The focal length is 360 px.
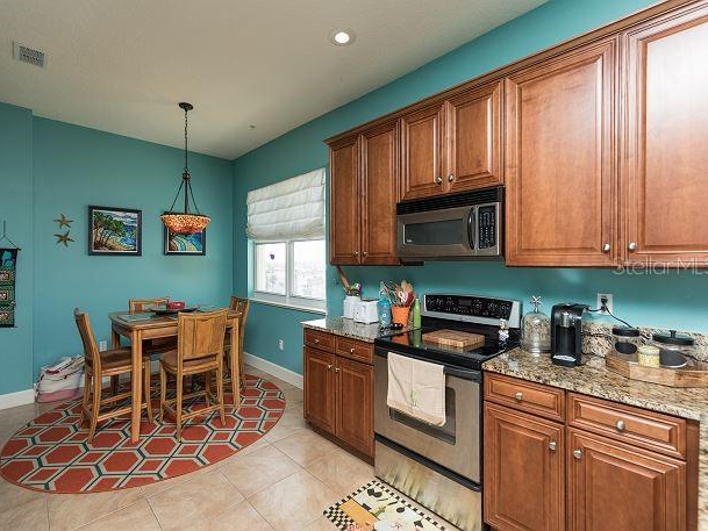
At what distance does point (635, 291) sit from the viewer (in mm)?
1824

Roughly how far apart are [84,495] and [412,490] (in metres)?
1.97

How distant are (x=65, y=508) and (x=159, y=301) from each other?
7.56 feet

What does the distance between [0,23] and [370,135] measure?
8.09 feet

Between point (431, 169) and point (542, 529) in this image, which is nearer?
point (542, 529)

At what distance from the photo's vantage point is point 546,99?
5.91 ft

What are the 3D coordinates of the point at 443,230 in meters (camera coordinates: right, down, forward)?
(0.55, -0.21, 2.21)

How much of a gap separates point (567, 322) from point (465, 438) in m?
0.77

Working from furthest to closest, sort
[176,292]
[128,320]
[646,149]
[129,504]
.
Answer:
[176,292], [128,320], [129,504], [646,149]

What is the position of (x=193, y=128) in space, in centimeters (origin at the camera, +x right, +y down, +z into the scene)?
(-181, -155, 405)

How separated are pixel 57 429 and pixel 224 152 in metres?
3.59

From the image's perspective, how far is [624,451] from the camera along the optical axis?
1.37 m

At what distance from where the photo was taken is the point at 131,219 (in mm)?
4320

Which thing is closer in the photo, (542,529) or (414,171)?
(542,529)

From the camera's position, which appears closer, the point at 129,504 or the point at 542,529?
the point at 542,529

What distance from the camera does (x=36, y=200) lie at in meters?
3.72

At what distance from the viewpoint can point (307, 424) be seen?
308cm

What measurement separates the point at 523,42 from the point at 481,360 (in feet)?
6.34

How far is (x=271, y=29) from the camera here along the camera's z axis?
2.34 meters

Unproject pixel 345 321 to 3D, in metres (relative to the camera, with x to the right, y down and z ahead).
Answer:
(-0.07, 0.46, 3.00)

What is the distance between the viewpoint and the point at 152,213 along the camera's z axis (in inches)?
177

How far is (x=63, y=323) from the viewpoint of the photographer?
3.89 metres

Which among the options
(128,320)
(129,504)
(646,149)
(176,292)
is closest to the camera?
(646,149)
